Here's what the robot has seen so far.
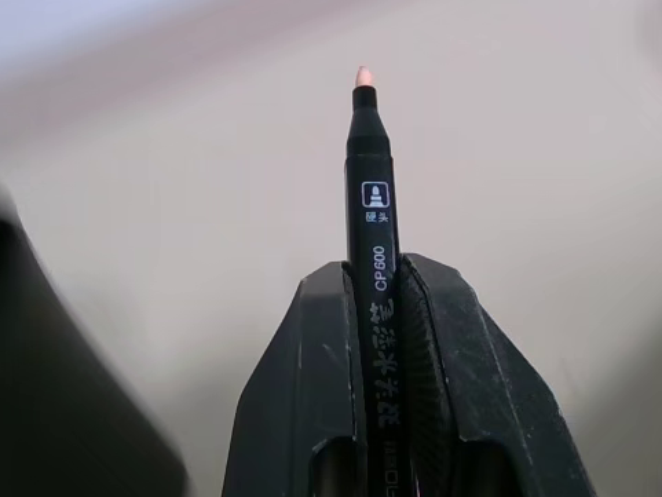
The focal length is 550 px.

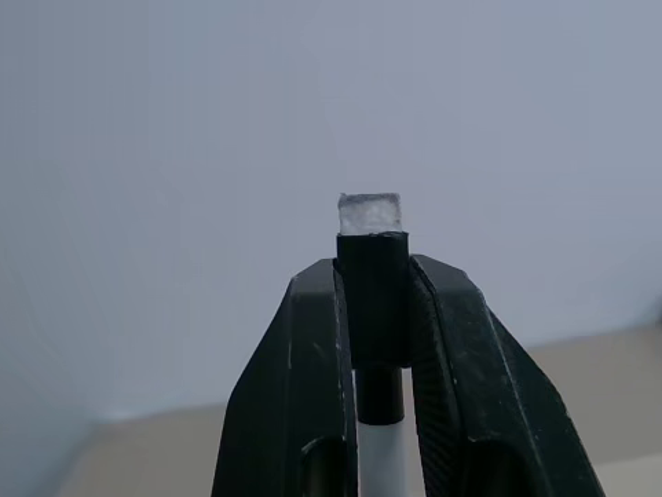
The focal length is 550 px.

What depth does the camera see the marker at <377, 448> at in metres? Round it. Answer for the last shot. About 0.10 m.
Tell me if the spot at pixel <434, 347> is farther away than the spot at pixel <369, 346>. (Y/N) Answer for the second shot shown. N
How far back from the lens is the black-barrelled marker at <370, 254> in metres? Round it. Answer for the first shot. Somewhere near 0.09 m.
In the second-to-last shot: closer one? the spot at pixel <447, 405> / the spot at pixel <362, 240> The spot at pixel <447, 405> is closest.
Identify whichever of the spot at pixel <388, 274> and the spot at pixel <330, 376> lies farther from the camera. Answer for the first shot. My answer is the spot at pixel <388, 274>.
